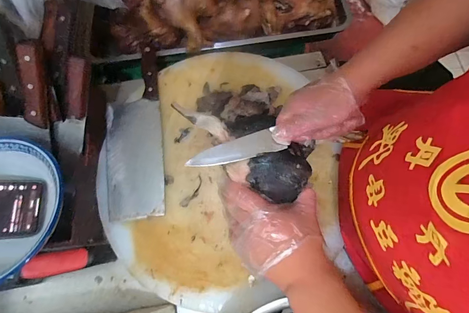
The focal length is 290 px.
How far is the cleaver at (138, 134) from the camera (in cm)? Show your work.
Opposite edges: (146, 47), (155, 216)
True size ≈ 31.2 cm
Apparent size = √((155 − 146)² + (216 − 47)²) = 169 px
Depth = focal length × true size / apparent size = 290 × 31.2 / 169 = 53.5 cm
